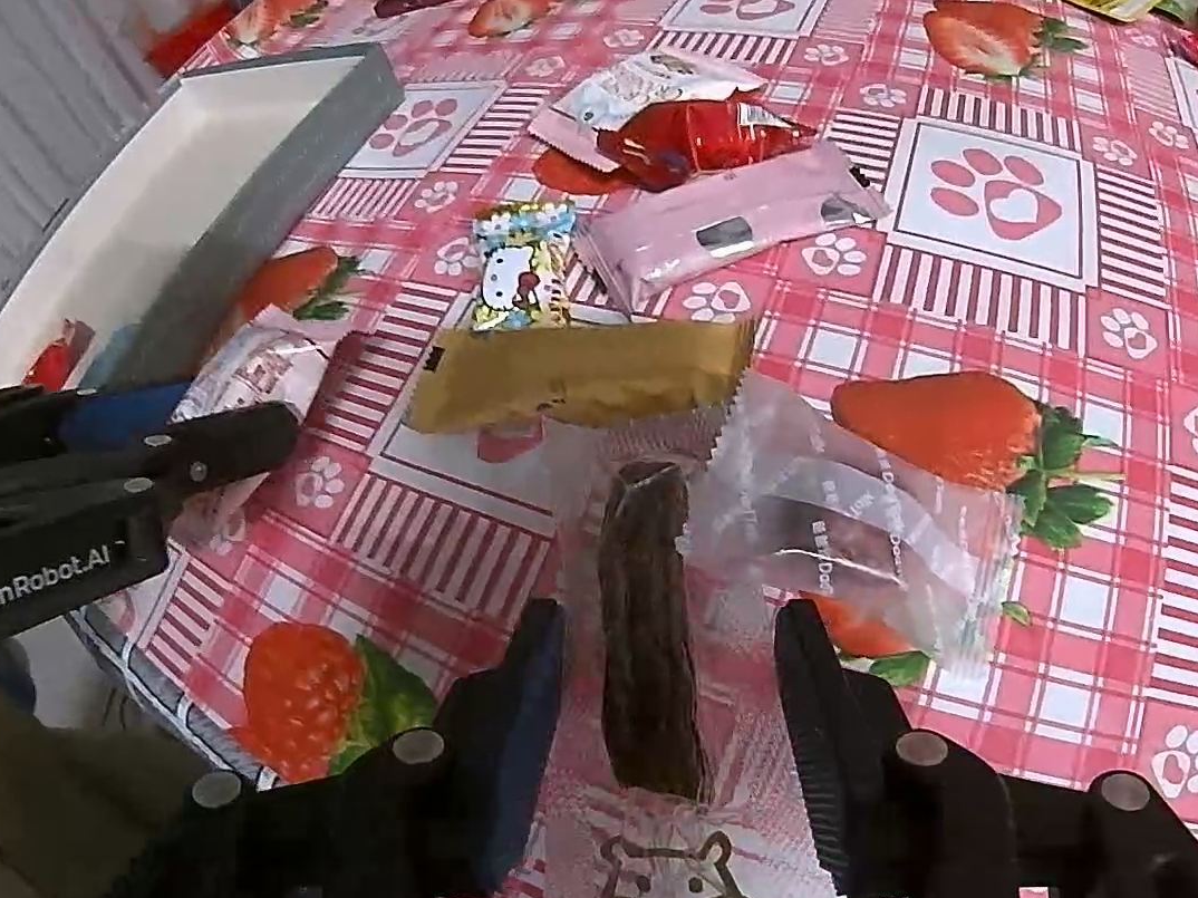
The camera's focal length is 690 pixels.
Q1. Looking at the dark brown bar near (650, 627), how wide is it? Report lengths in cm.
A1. 1.6 cm

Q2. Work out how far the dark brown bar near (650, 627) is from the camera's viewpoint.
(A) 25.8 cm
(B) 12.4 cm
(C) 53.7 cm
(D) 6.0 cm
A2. B

